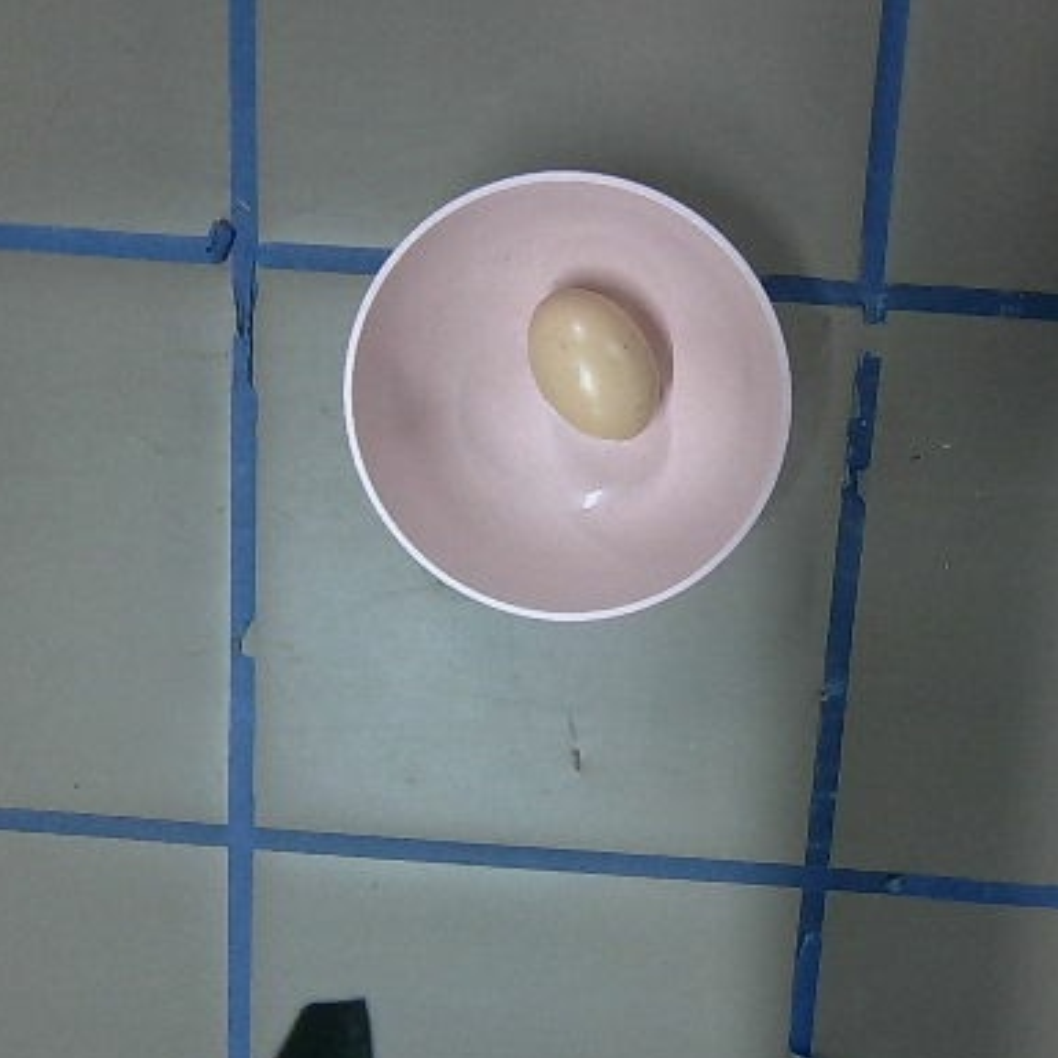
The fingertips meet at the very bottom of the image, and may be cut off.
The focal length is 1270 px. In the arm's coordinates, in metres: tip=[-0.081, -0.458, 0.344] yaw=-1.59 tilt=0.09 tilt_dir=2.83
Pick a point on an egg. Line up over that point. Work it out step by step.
Egg: pixel (597, 361)
Spot straight below the gripper: (708, 549)
Gap right in the picture ≈ -0.039 m
Gap up in the picture ≈ 0.075 m
Picture right, in the arm's axes = (cos(yaw), sin(yaw)) = (cos(-1.59), sin(-1.59)) = (-0.019, -1.000)
Picture up, in the arm's axes = (-sin(yaw), cos(yaw)) = (1.000, -0.019)
Move = gap right * picture right + gap up * picture up = -0.039 * (-0.019, -1.000) + 0.075 * (1.000, -0.019) = (0.076, 0.038) m
New position = tip + move = (-0.081, -0.458) + (0.076, 0.038) = (-0.005, -0.420) m
Length of the move = sqrt(0.076^2 + 0.038^2) = 0.085 m
Already lined up (within 0.02 m)? 0.085 >= 0.02, so no
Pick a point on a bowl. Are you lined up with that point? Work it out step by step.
Bowl: pixel (482, 460)
Spot straight below the gripper: (708, 549)
Gap right in the picture ≈ -0.086 m
Gap up in the picture ≈ 0.037 m
Picture right, in the arm's axes = (cos(yaw), sin(yaw)) = (cos(-1.59), sin(-1.59)) = (-0.019, -1.000)
Picture up, in the arm's axes = (-sin(yaw), cos(yaw)) = (1.000, -0.019)
Move = gap right * picture right + gap up * picture up = -0.086 * (-0.019, -1.000) + 0.037 * (1.000, -0.019) = (0.039, 0.085) m
New position = tip + move = (-0.081, -0.458) + (0.039, 0.085) = (-0.042, -0.373) m
Length of the move = sqrt(0.039^2 + 0.085^2) = 0.094 m
Lined up (within 0.02 m)? 0.094 >= 0.02, so no
